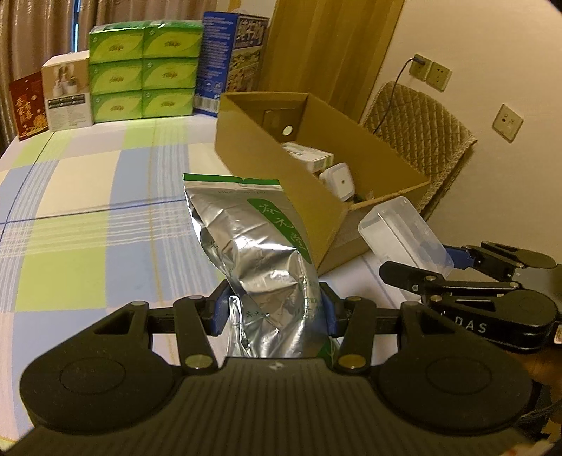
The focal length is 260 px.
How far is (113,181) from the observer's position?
389mm

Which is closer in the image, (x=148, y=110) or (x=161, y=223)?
(x=161, y=223)

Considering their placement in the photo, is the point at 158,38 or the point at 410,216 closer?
the point at 410,216

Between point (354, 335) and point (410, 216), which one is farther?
point (410, 216)

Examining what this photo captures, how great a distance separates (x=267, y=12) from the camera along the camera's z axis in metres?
0.617

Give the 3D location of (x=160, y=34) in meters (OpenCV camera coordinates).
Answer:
(-0.248, -0.406, 0.412)

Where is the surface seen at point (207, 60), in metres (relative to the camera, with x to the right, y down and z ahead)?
(-0.164, -0.389, 0.522)

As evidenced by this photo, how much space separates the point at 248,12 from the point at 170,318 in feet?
3.377

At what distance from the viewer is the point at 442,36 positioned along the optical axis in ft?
1.907

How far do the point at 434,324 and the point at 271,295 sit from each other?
79 millimetres

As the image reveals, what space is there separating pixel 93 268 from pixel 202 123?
44.1 centimetres

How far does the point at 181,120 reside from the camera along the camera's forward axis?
0.579 m

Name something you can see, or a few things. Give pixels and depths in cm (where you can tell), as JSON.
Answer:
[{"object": "silver foil pouch", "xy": [260, 253], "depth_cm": 13.4}, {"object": "clear box", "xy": [404, 235]}, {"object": "cardboard box", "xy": [267, 168], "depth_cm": 35.9}]

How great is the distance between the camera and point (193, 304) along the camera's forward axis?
3.74 inches

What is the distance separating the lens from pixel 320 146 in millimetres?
548

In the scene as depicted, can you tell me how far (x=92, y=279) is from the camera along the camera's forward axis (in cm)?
26.4

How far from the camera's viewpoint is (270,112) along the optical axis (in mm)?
506

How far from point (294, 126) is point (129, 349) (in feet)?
1.919
